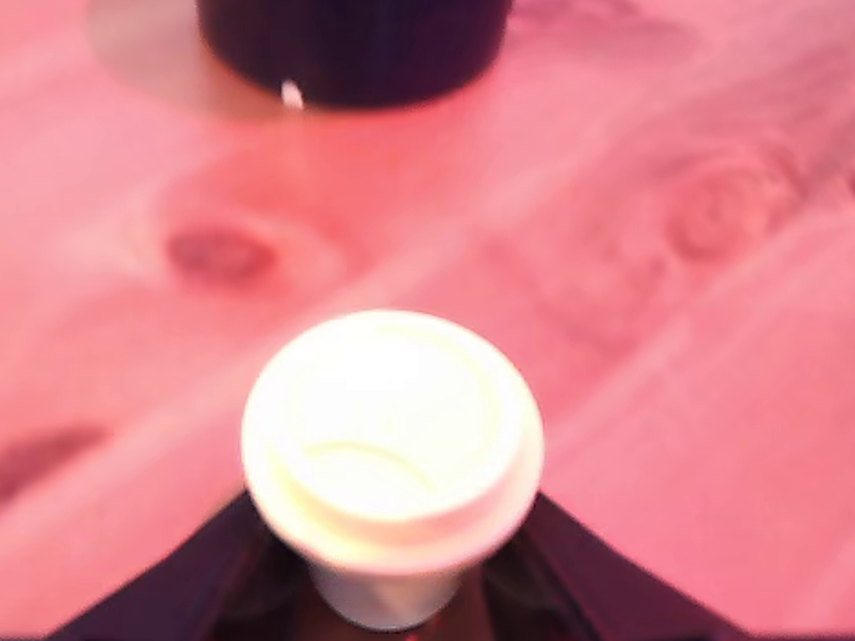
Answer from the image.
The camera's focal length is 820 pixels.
<question>How wide does the beige coffee capsule measure?
A. 0.03m
B. 0.06m</question>
<answer>A</answer>
